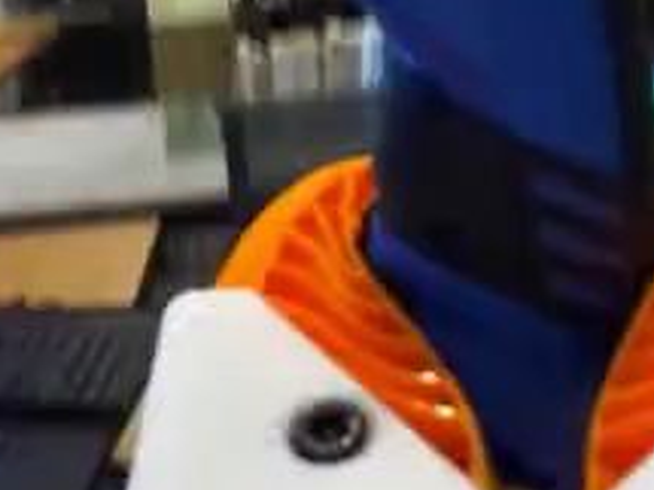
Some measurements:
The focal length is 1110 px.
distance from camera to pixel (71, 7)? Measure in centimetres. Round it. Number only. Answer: 534
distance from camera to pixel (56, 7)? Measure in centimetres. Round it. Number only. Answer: 541
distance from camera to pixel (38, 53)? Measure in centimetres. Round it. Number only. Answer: 486
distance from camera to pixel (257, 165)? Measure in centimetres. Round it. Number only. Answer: 213
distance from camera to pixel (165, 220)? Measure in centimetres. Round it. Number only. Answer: 226
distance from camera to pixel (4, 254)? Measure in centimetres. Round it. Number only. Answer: 199
